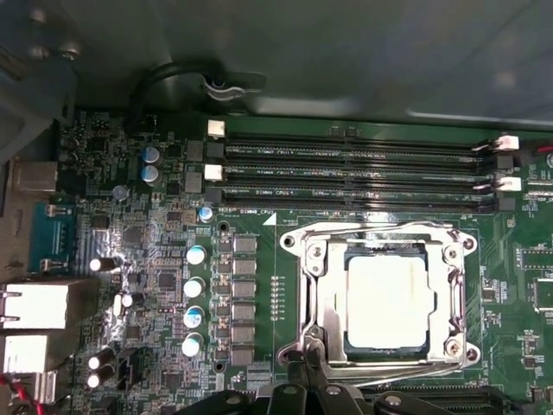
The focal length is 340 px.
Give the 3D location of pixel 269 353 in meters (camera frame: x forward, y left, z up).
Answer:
(0.163, 0.004, -0.068)

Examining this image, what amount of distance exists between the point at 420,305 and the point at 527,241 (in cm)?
7.3

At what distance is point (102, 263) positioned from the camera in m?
0.152

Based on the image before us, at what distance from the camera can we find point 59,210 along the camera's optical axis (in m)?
0.158

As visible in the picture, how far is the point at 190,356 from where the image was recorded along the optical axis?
6.31 inches

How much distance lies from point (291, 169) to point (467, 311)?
0.116m

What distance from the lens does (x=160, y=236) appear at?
0.538 ft

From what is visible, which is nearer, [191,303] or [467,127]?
[191,303]

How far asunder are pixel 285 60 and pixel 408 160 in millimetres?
86

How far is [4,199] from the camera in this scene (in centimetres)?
13.2

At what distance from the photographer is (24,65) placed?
0.327 ft

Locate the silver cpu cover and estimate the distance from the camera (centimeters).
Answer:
(318, 289), 16.3 centimeters

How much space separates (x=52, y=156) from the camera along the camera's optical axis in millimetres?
158

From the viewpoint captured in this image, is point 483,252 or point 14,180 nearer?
point 14,180

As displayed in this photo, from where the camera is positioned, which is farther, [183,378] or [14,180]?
[183,378]

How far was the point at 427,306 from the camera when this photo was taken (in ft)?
0.542

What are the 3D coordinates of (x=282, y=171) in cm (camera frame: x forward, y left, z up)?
(17.1, -0.3, 2.0)

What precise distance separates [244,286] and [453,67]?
12.5 centimetres
